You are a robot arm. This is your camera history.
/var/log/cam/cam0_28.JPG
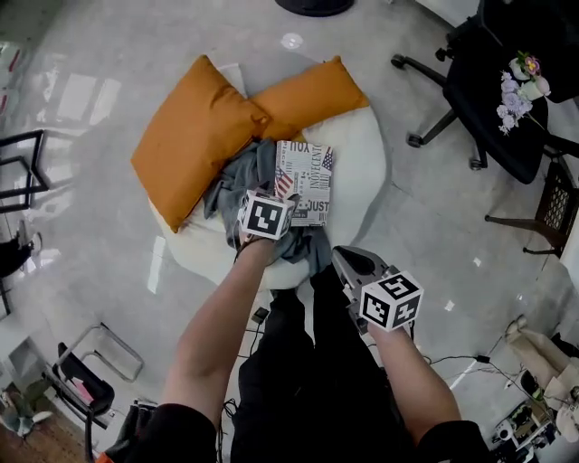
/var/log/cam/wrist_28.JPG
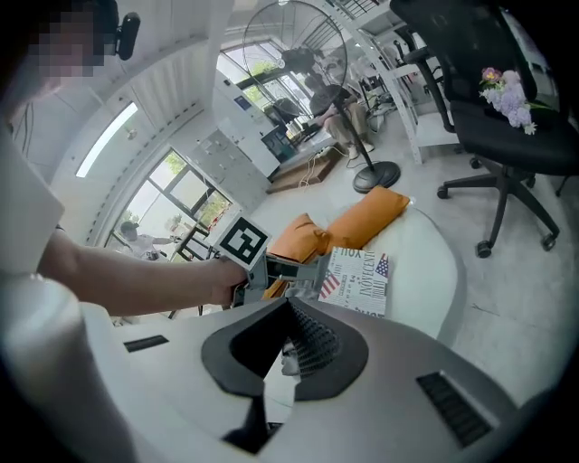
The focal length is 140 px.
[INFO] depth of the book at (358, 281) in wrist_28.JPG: 0.3 meters
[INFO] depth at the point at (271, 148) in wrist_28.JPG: 3.3 meters
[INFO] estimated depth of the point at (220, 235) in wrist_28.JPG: 0.2 meters
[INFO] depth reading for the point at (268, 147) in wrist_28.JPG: 3.2 meters
